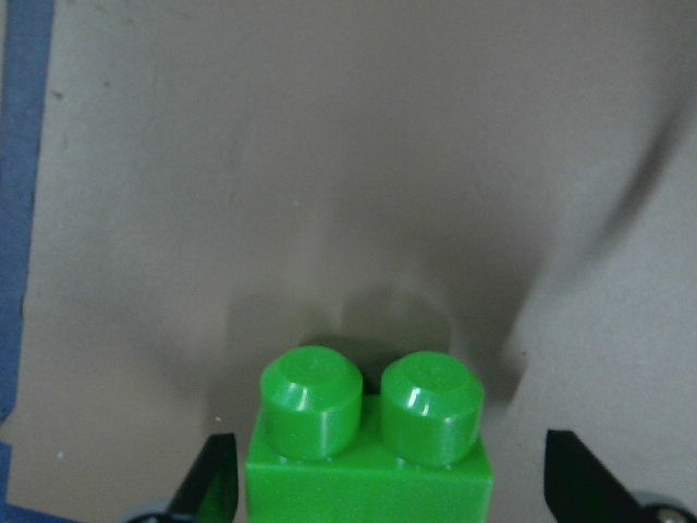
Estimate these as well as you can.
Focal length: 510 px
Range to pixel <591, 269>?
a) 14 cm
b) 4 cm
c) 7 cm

a

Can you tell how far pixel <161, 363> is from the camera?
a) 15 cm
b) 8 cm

a

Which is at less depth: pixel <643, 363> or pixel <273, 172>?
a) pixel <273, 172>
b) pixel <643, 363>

a

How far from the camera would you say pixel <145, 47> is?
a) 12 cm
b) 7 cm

a

